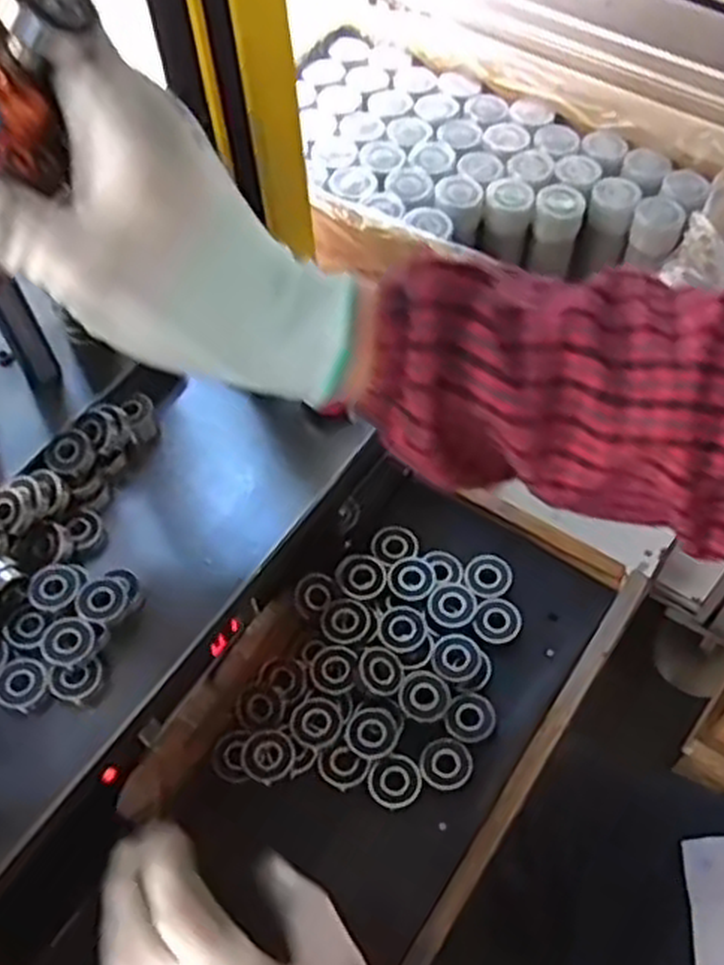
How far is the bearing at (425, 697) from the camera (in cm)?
51.7
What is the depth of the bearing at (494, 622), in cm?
55.1
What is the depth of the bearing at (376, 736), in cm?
50.6
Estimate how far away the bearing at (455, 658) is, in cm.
52.9
